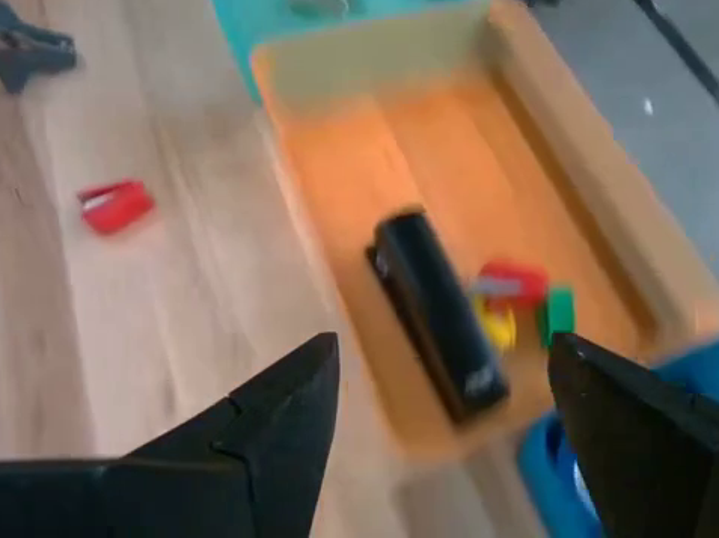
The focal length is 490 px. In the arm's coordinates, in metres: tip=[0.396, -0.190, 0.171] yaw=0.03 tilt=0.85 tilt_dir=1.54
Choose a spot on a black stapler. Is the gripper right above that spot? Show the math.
Black stapler: pixel (434, 320)
Spot straight below the gripper: (398, 455)
Offset right in the picture: about 0.015 m
Offset up in the picture: about 0.061 m
Picture right, in the arm's axes = (cos(yaw), sin(yaw)) = (cos(0.03), sin(0.03)) = (1.000, 0.030)
Picture up, in the arm's axes = (-sin(yaw), cos(yaw)) = (-0.030, 1.000)
Move = offset right * picture right + offset up * picture up = 0.015 * (1.000, 0.030) + 0.061 * (-0.030, 1.000) = (0.013, 0.061) m
Target = tip + move = (0.396, -0.190) + (0.013, 0.061) = (0.409, -0.129) m
Length of the move = sqrt(0.013^2 + 0.061^2) = 0.062 m
Lined up (within 0.02 m)? 0.062 >= 0.02, so no
